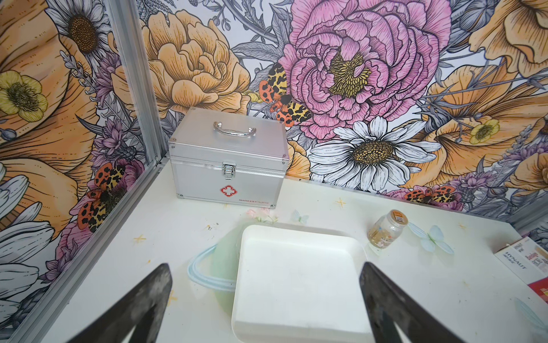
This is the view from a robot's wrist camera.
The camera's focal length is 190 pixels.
**Question:** How far ahead of your fingertips is the white storage tray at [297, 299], counting only the way the gripper faces? Roughly is fine. Spell it out.
**Answer:** Sixteen centimetres

**Question:** need to line the fingers up with the white storage tray, which way, left or right?
**Answer:** Right

**Question:** Approach-axis distance from fingertips to the silver case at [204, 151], please. Roughly is fine. Spell it out.
**Answer:** Thirty-one centimetres

**Question:** Test item: indicate whether the silver case is located left or right of the gripper.
**Answer:** Left

**Question:** What is the up/down distance the TCP must travel in the tool frame to align with the white storage tray? Roughly is fine. Spell it out.
**Answer:** Down twenty-nine centimetres

